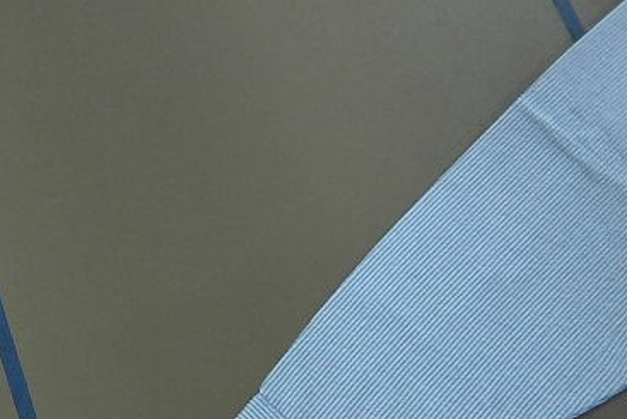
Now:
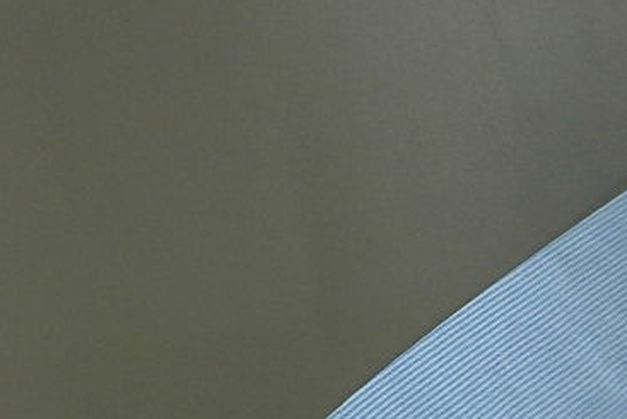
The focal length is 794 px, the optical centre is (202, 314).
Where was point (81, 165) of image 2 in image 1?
[100, 198]
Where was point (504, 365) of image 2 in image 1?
[421, 269]
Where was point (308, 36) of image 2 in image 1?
[237, 74]
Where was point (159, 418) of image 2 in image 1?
[187, 355]
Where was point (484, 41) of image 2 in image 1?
[365, 45]
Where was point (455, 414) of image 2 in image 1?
[392, 310]
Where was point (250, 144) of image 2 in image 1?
[211, 158]
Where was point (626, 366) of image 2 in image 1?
[513, 251]
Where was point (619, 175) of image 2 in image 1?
[483, 116]
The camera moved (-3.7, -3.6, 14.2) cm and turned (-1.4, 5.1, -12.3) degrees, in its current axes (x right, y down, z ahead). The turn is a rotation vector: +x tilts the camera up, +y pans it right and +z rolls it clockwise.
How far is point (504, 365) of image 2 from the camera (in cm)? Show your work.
Same point in image 1: (421, 269)
Lens distortion: small
Without the rotation = (421, 269) rotated by (1.4, -5.1, 12.3) degrees = (354, 290)
Shift in x = 354 − 504 = -150 px
Pixels from centre = 354 − 202 = 152 px
Depth = (focal length × move right − pixels from centre × move ahead) ÷ shift = (794 × (-3.7) − 152 × 14.2) ÷ (-150) = (-2937.8 − 2158.4) ÷ (-150) = -5096.2 ÷ (-150) = 34.0 cm
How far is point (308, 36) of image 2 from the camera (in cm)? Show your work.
Same point in image 1: (237, 74)
Lens distortion: small
Without the rotation = (237, 74) rotated by (1.4, -5.1, 12.3) degrees = (219, 59)
Shift in x = 219 − 308 = -89 px
Pixels from centre = 219 − 202 = 17 px
Depth = (focal length × move right − pixels from centre × move ahead) ÷ shift = (794 × (-3.7) − 17 × 14.2) ÷ (-89) = (-2937.8 − 241.4) ÷ (-89) = -3179.2 ÷ (-89) = 35.7 cm
